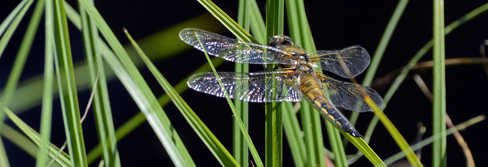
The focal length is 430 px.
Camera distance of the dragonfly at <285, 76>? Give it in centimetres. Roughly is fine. 13 centimetres
